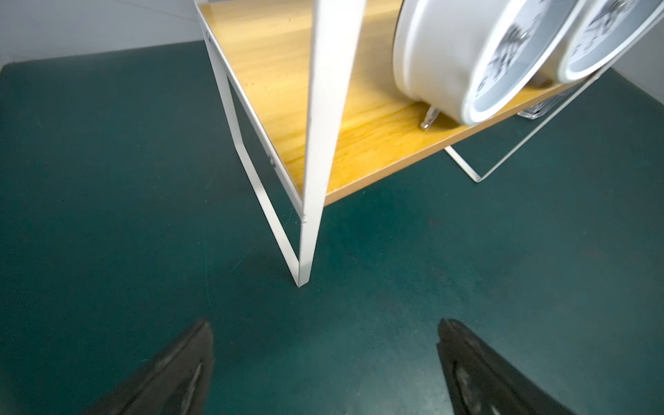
the round white clock at x=471, y=48 lateral position vs fingertips: 2.2 inches to the right.
axial distance tip to the round white clock at x=471, y=48: 1.8 inches.
